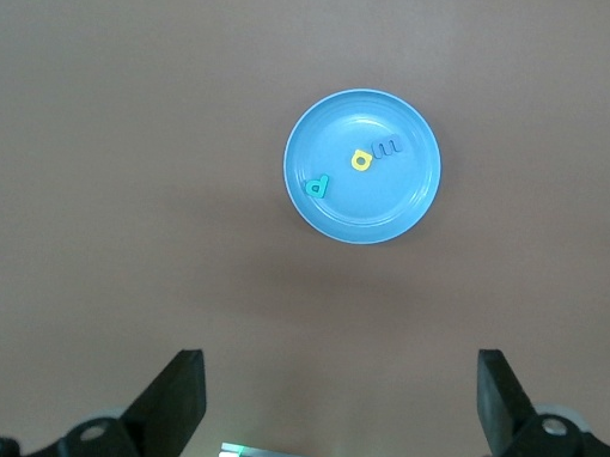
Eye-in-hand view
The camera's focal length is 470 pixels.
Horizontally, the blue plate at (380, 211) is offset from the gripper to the right.
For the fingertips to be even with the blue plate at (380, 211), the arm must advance 44.7 cm.
